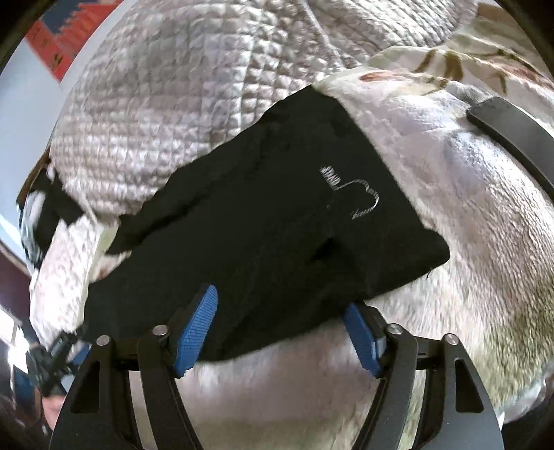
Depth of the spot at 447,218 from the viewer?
About 104 mm.

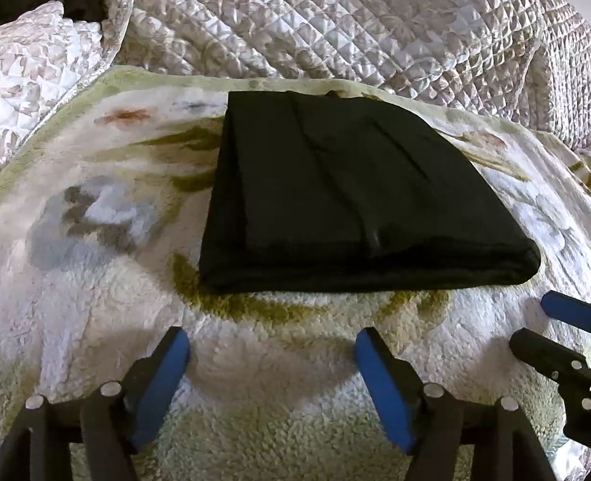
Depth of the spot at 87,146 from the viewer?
About 194 mm.

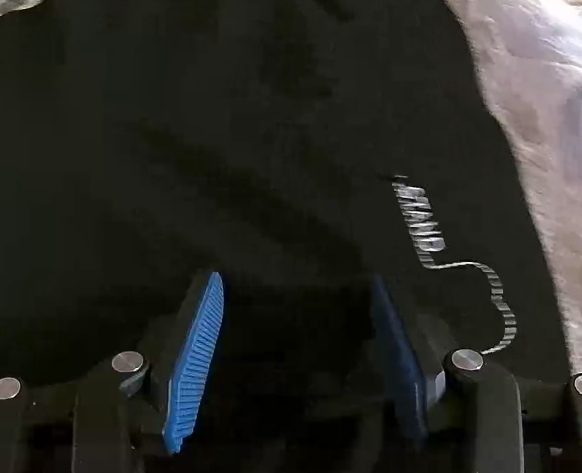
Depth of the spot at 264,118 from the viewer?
About 183 mm.

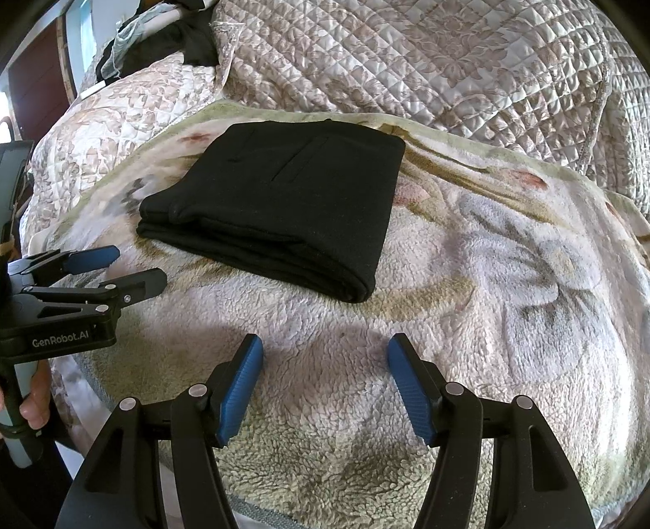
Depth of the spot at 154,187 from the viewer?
About 244 mm.

